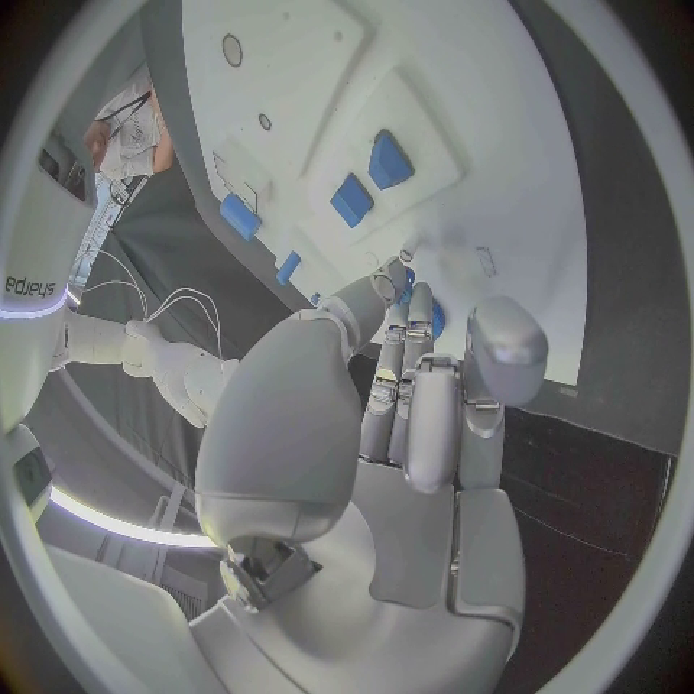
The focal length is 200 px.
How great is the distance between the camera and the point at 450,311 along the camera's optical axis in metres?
0.159

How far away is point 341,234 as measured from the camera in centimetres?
16.9

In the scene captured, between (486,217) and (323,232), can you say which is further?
(323,232)

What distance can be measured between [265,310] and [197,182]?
2.767ft

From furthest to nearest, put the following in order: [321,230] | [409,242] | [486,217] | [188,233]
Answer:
[188,233]
[321,230]
[409,242]
[486,217]

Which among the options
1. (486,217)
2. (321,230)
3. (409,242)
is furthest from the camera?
(321,230)

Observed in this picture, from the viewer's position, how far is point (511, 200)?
65 millimetres

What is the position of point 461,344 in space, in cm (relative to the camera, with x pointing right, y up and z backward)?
(11.4, 0.3, -18.2)

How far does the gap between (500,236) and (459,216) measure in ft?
0.083

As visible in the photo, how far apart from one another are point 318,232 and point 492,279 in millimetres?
165

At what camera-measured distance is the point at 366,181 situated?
0.104 metres

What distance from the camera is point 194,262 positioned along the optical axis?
935 millimetres

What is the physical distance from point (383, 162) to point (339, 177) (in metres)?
0.051

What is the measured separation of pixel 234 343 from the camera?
113.3cm

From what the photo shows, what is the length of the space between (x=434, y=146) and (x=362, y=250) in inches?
4.48

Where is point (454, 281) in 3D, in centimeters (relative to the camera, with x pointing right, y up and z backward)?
(7.8, 4.0, -13.1)

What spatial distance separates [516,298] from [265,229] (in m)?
0.331

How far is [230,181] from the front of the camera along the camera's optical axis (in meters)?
0.174

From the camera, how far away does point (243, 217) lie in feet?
0.792

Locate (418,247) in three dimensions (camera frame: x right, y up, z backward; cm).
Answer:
(5.0, 5.9, -13.1)

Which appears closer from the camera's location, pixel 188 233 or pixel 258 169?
pixel 258 169

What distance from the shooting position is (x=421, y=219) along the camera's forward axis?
0.110m

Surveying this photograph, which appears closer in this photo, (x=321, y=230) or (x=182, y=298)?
(x=321, y=230)
